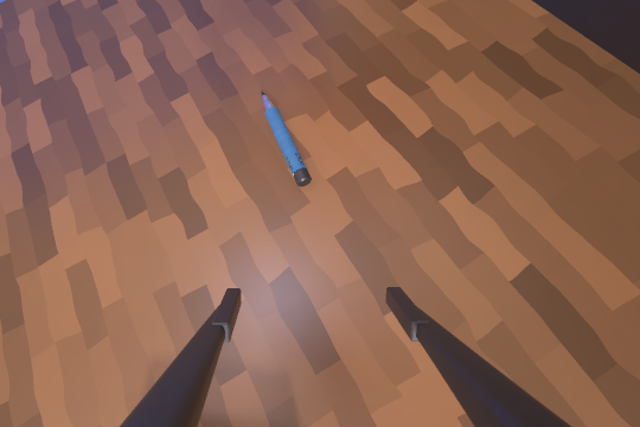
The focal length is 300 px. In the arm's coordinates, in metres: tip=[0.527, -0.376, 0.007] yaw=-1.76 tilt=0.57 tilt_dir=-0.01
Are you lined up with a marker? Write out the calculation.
Marker: at (286, 144)
Going straight down, the gripper lands at: (318, 307)
Error right in the image ≈ -0.020 m
Error up in the image ≈ 0.124 m
Image right, in the arm's axes = (cos(yaw), sin(yaw)) = (cos(-1.76), sin(-1.76)) = (-0.188, -0.982)
Image up, in the arm's axes = (-sin(yaw), cos(yaw)) = (0.982, -0.188)
Move = error right × image right + error up × image up = -0.020 × (-0.188, -0.982) + 0.124 × (0.982, -0.188) = (0.126, -0.004) m
Goal = tip + move = (0.527, -0.376) + (0.126, -0.004) = (0.653, -0.380) m
Distance to move = √(0.126² + (-0.004)²) = 0.126 m
Lined up (within 0.02 m)? 0.126 ≥ 0.02, so no
